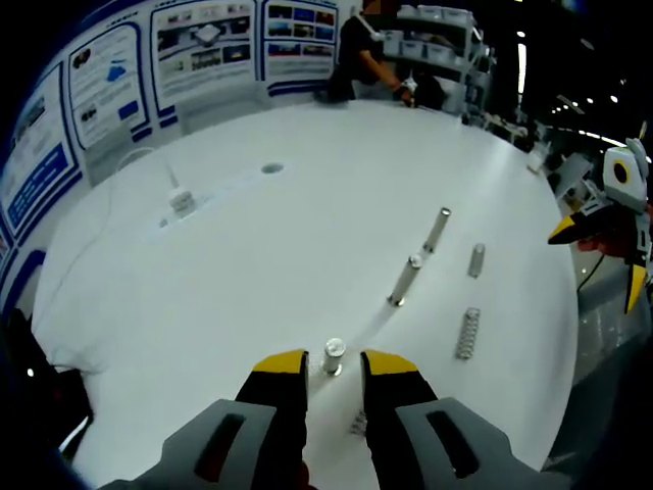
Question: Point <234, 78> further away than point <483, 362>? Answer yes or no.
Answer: Yes.

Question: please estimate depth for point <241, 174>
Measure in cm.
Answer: Around 36 cm.

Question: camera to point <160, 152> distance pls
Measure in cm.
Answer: Around 51 cm.

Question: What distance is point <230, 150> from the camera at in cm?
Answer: Around 44 cm.

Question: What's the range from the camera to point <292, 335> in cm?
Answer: Around 17 cm.

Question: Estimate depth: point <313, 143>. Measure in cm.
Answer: Around 46 cm.

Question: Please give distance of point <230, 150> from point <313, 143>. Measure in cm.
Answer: Around 20 cm.

